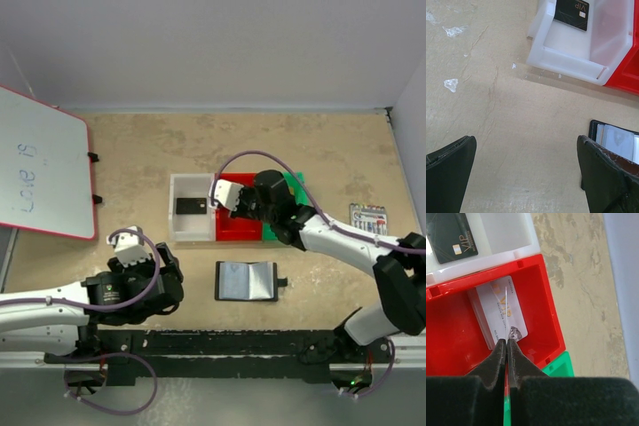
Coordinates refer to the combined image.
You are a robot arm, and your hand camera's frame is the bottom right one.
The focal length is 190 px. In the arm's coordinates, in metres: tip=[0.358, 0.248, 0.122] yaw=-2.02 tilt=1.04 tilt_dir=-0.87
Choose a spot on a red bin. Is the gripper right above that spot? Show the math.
Red bin: at (428, 341)
Spot straight below the gripper: (457, 335)
Error right in the image ≈ -0.034 m
Error up in the image ≈ -0.006 m
Image right, in the arm's axes = (cos(yaw), sin(yaw)) = (cos(-2.02), sin(-2.02)) = (-0.434, -0.901)
Image up, in the arm's axes = (-sin(yaw), cos(yaw)) = (0.901, -0.434)
Move = error right × image right + error up × image up = -0.034 × (-0.434, -0.901) + (-0.006) × (0.901, -0.434) = (0.009, 0.033) m
Target = tip + move = (0.358, 0.248) + (0.009, 0.033) = (0.367, 0.281) m
Length of the move = √(0.009² + 0.033²) = 0.034 m
Lined up (within 0.02 m)? 0.034 ≥ 0.02, so no
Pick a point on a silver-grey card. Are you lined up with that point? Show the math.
Silver-grey card: at (496, 308)
Spot straight below the gripper: (457, 335)
Error right in the image ≈ 0.042 m
Error up in the image ≈ 0.033 m
Image right, in the arm's axes = (cos(yaw), sin(yaw)) = (cos(-2.02), sin(-2.02)) = (-0.434, -0.901)
Image up, in the arm's axes = (-sin(yaw), cos(yaw)) = (0.901, -0.434)
Move = error right × image right + error up × image up = 0.042 × (-0.434, -0.901) + 0.033 × (0.901, -0.434) = (0.012, -0.052) m
Target = tip + move = (0.358, 0.248) + (0.012, -0.052) = (0.370, 0.196) m
Length of the move = √(0.012² + (-0.052)²) = 0.053 m
Lined up (within 0.02 m)? 0.053 ≥ 0.02, so no
